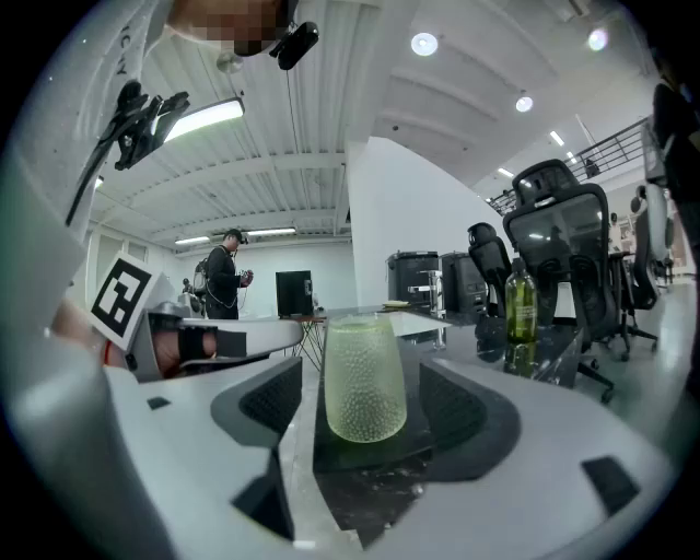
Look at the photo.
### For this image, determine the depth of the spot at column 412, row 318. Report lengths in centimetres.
60.5

